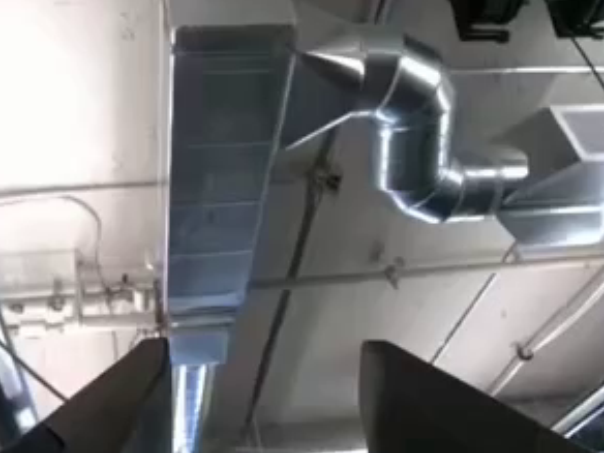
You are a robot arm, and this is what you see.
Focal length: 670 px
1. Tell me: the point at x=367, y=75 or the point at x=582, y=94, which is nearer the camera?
point at x=367, y=75
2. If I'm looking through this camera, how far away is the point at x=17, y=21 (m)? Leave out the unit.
1.46
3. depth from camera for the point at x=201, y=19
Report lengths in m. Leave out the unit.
1.35
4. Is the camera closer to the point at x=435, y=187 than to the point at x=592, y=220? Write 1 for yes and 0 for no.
1
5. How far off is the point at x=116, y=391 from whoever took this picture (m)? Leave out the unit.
0.08
